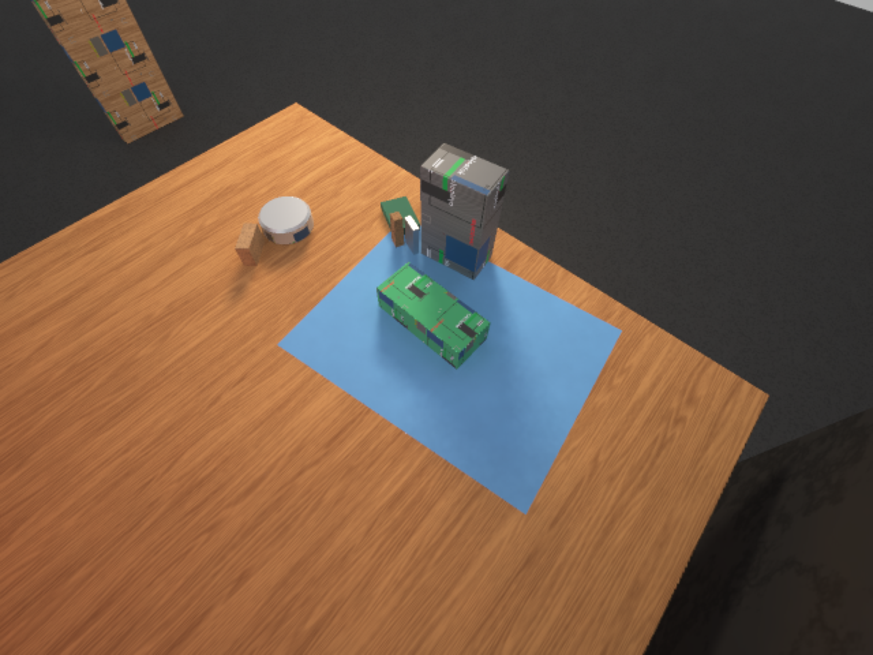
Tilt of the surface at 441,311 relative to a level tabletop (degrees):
0
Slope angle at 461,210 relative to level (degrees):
90
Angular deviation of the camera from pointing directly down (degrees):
31
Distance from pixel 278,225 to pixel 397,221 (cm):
19.5
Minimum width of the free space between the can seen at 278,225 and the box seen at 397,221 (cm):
13.7
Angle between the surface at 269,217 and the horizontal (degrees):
1
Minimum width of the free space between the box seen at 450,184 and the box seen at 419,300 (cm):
5.7
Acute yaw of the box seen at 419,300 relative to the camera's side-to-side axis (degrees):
42
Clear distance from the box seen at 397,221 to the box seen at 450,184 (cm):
3.3
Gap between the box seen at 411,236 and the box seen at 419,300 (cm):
5.3
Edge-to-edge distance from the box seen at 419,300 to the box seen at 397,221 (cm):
7.3
